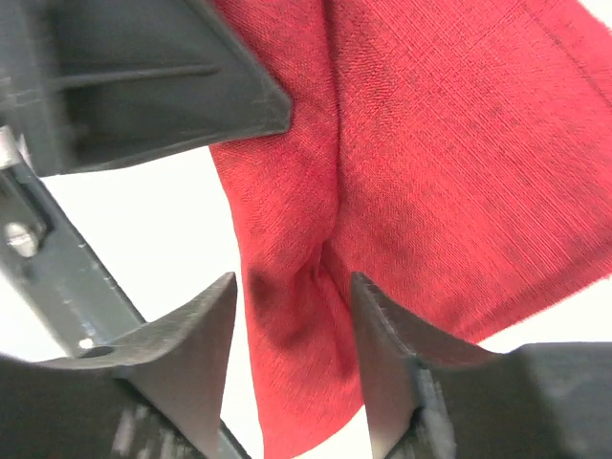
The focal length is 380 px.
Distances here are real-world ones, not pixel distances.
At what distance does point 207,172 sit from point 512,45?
14.5cm

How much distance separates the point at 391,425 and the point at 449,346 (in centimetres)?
2.0

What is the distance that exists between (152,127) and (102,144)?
1.6 centimetres

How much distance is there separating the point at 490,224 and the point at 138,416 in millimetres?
134

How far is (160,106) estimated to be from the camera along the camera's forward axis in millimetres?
115

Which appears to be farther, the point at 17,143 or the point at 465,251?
the point at 465,251

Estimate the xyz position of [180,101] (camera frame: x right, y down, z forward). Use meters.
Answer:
(-0.041, -0.041, 0.119)

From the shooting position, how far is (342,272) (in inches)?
7.19

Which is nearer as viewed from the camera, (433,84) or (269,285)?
(433,84)

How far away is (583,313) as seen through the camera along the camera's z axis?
144 mm

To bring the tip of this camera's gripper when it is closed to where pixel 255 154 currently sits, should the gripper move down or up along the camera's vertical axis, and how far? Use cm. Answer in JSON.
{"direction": "up", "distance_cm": 5.1}

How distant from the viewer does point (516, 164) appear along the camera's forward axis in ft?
0.439

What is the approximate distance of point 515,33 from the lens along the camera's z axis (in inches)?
4.72

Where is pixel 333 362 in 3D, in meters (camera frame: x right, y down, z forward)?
(0.011, 0.061, 0.174)

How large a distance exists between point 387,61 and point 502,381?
0.421 ft

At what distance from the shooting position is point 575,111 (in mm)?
121

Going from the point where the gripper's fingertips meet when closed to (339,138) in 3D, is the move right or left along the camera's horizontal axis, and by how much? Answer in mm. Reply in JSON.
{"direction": "right", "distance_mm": 19}

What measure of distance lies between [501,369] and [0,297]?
1.537ft

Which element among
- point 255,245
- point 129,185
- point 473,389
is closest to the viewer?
point 473,389

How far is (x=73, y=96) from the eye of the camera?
0.096m

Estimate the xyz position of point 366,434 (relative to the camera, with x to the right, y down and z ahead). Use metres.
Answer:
(0.035, 0.122, 0.224)

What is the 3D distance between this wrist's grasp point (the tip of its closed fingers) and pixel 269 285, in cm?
1.7

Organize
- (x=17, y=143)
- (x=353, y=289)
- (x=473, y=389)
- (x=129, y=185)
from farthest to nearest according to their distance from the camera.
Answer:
1. (x=129, y=185)
2. (x=353, y=289)
3. (x=17, y=143)
4. (x=473, y=389)

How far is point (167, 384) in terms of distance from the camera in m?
0.072

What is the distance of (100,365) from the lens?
2.37 inches

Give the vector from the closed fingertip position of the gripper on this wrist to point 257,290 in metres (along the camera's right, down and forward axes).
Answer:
(-0.016, 0.006, 0.014)

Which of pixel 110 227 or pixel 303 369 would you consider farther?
pixel 110 227
